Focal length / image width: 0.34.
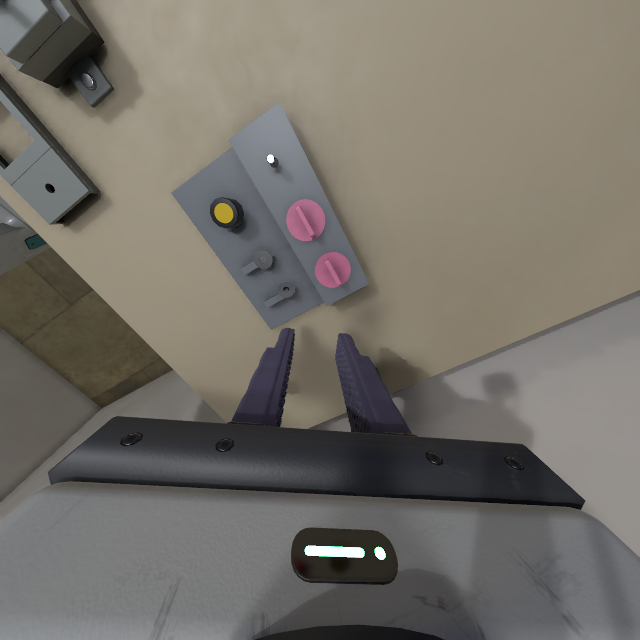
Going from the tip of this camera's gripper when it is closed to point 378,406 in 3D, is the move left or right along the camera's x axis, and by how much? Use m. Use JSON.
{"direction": "right", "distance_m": 0.030}

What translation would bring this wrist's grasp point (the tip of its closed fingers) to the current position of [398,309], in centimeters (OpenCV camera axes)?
(9.2, -3.2, 6.4)

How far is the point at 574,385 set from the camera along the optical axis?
0.27 m

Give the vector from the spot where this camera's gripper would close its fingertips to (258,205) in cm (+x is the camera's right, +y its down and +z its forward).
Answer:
(-5.3, -12.6, 1.5)

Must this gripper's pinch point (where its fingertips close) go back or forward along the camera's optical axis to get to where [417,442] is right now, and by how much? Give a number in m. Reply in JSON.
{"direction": "back", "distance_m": 0.133}

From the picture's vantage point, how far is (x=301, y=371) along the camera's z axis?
30.5 centimetres

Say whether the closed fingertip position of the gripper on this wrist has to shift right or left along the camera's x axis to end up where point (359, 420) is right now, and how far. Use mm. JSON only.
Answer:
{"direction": "right", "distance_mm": 22}

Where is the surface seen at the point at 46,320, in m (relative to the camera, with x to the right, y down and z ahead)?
(-1.297, 0.002, 1.146)

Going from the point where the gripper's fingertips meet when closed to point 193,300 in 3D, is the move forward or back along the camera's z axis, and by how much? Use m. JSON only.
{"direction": "forward", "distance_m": 0.057}

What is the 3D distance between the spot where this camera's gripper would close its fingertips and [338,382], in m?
0.12

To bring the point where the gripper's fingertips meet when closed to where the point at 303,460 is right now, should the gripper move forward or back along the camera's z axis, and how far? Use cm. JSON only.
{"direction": "back", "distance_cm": 14.4}

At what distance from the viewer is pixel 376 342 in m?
0.29

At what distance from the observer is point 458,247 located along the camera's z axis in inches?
9.57

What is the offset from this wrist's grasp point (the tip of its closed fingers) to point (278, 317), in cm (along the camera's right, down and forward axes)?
(-4.2, -2.3, 6.2)

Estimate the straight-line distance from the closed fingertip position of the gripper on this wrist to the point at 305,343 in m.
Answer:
0.08

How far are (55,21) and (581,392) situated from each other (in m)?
0.53

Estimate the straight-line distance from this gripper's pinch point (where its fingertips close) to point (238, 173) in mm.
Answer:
163

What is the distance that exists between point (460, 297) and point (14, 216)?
2.229ft

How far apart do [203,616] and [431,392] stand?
14.60 inches

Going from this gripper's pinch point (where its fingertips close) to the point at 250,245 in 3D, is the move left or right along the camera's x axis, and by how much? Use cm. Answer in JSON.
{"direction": "left", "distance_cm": 6.4}
